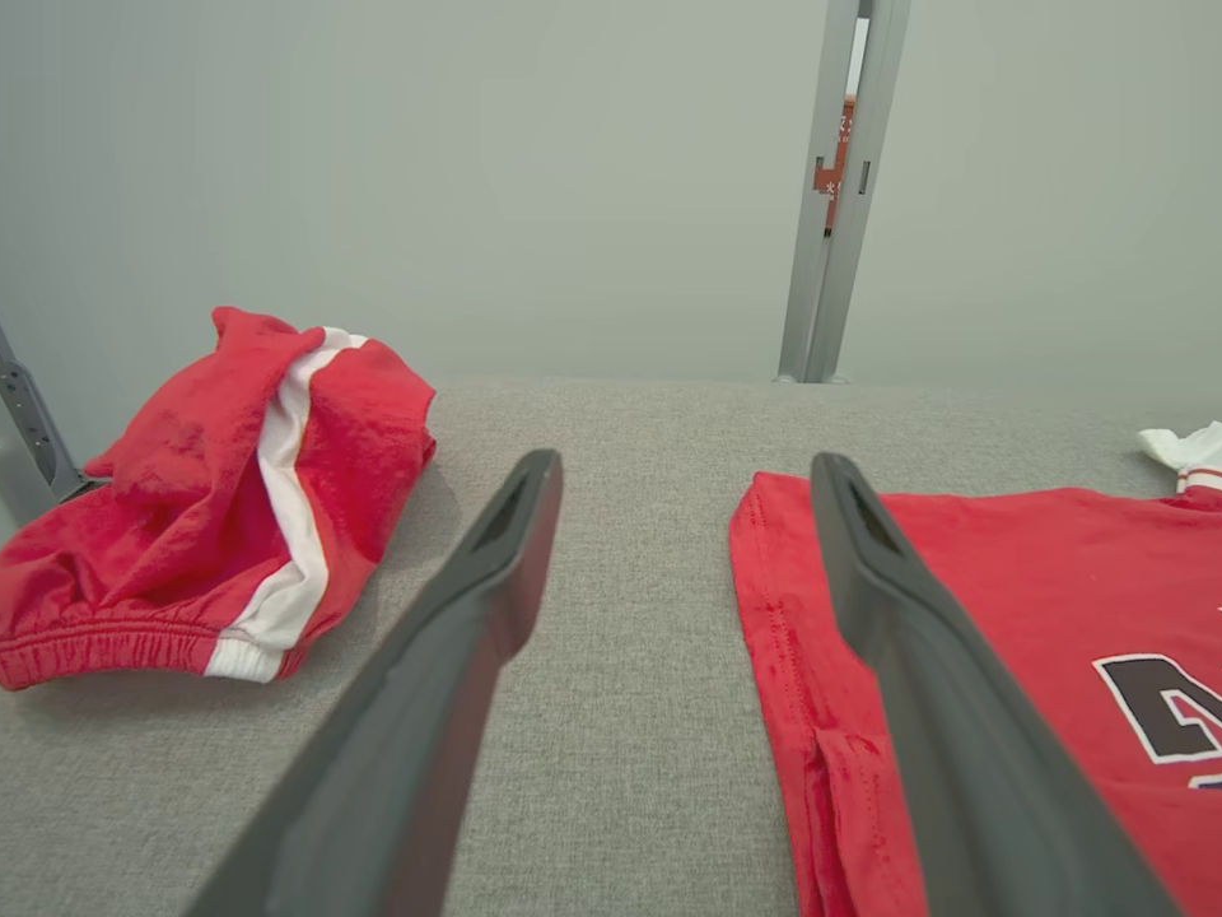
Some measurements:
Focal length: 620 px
depth to the garment located at (189, 571) (centimeters): 22.2
the garment located at (189, 571) size along longest axis (centimeters): 16.3
